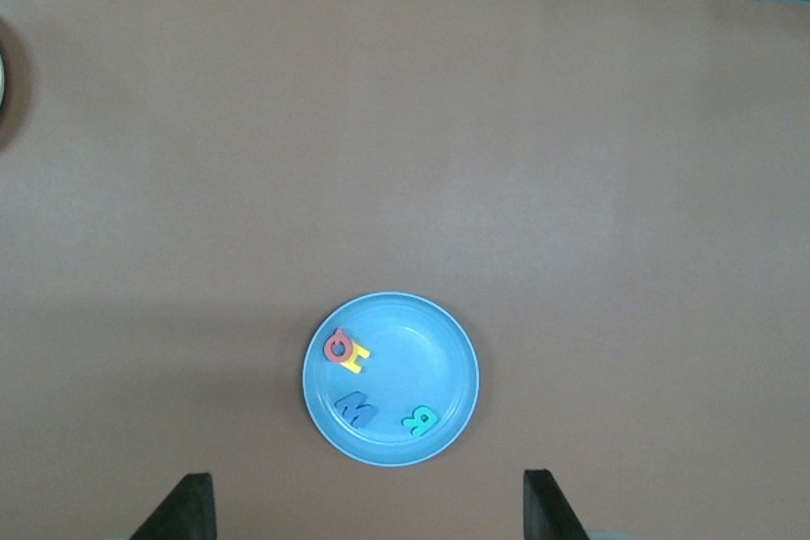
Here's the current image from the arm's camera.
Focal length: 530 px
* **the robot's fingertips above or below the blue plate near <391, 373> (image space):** below
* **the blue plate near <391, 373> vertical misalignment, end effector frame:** down: 91 millimeters
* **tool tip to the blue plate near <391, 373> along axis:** 436 millimeters
